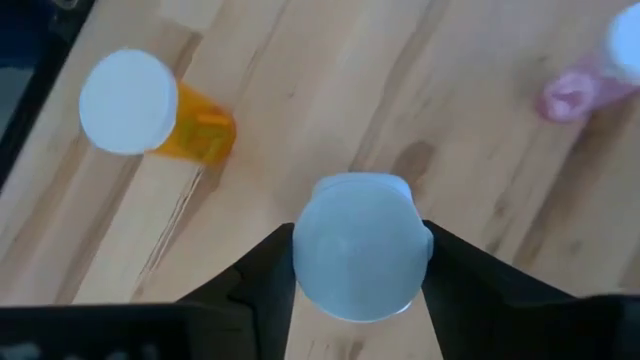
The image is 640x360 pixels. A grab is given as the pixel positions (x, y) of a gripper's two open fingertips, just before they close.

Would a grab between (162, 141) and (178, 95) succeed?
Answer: No

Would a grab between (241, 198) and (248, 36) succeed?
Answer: No

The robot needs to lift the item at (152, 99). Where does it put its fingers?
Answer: [[147, 180], [193, 57]]

